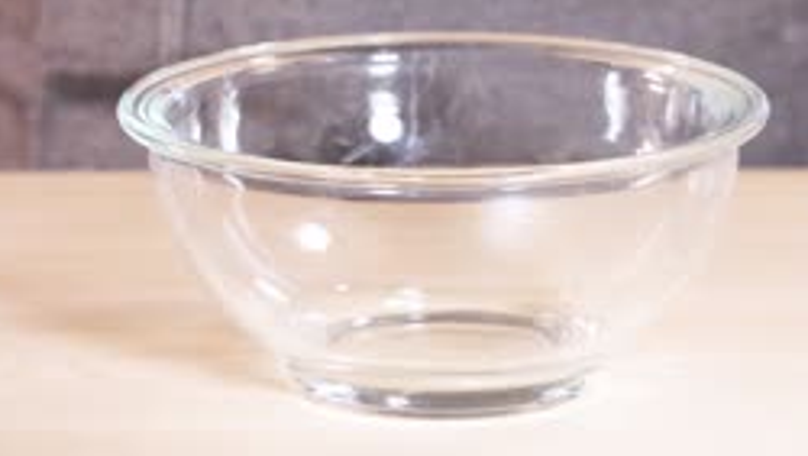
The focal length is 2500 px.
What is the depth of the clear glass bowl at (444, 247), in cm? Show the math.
Endpoints: (118, 118), (769, 118)
Real span: about 15.0 cm
Span in the image = 769 - 118 = 651 px
Depth = focal length * real span / span in the image = 2500 * 15.0 / 651 = 57.6 cm
